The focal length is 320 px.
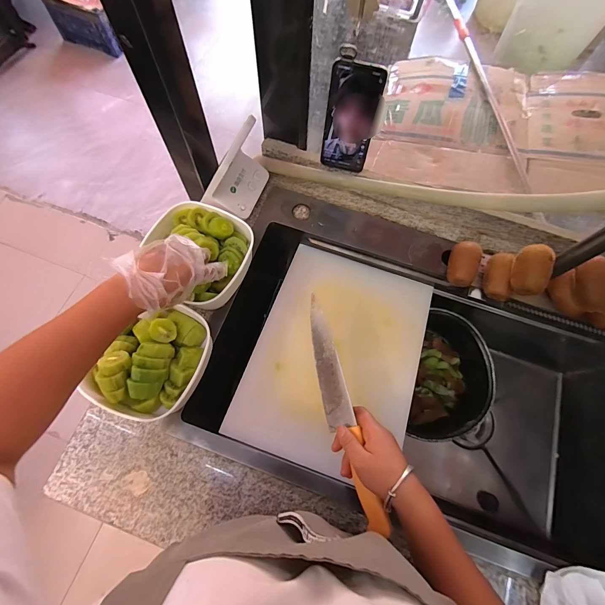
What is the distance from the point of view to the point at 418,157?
95.5 cm

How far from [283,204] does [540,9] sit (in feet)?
7.110

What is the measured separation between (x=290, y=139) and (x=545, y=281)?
48.0 cm

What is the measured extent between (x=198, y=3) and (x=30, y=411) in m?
2.778

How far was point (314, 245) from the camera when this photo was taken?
61.1cm

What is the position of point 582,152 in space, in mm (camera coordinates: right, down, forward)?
(771, -412, 893)

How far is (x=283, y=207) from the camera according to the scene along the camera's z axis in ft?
1.979

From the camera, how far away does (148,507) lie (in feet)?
1.434

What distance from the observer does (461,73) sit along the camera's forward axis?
1.039 metres

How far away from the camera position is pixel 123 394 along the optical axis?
432mm

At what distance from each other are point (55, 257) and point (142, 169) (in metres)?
0.571

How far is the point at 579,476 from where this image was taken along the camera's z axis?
0.621 meters

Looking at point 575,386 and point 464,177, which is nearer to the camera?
point 575,386

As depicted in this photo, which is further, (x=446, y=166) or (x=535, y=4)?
(x=535, y=4)

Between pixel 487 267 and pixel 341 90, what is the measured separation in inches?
14.30

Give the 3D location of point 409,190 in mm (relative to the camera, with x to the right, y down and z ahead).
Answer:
(164, -172, 497)

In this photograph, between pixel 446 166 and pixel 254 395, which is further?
pixel 446 166

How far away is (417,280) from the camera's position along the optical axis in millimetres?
587

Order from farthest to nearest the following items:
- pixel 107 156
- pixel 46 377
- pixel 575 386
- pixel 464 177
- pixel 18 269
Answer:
1. pixel 107 156
2. pixel 18 269
3. pixel 464 177
4. pixel 575 386
5. pixel 46 377

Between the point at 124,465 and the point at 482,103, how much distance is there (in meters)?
1.259

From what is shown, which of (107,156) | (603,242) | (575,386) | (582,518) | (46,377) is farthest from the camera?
(107,156)

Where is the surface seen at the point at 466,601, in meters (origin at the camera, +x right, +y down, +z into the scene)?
(0.157, 0.285, 0.309)

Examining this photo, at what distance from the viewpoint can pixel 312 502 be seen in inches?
17.38
